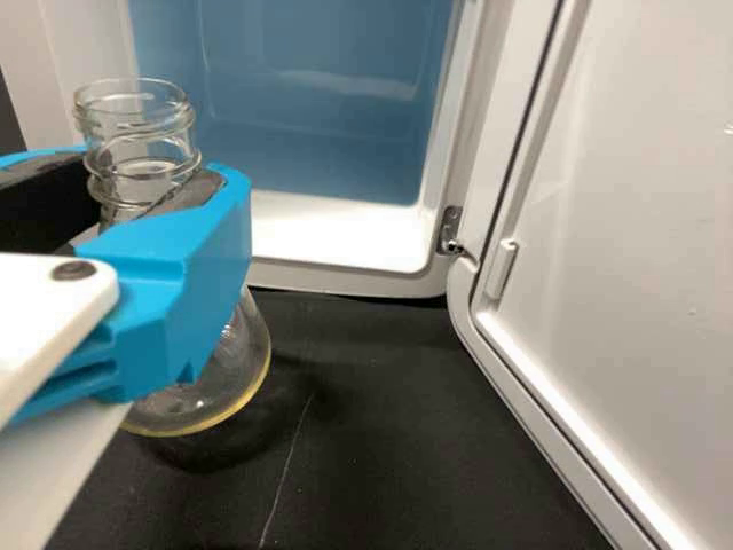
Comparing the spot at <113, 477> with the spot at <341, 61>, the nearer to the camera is the spot at <113, 477>.
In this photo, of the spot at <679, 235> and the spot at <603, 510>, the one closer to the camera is the spot at <679, 235>.
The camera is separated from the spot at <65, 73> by 26.4 cm.
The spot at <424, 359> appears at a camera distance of 29.4 cm.
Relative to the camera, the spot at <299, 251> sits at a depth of 32.3 cm.
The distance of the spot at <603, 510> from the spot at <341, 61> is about 38.2 cm.
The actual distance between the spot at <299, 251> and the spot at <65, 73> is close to 15.7 cm.
